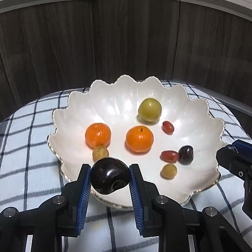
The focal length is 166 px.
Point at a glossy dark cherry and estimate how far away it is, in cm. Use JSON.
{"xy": [110, 180], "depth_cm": 10.7}
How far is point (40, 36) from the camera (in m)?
0.470
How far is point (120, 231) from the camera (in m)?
0.183
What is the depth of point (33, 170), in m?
0.252
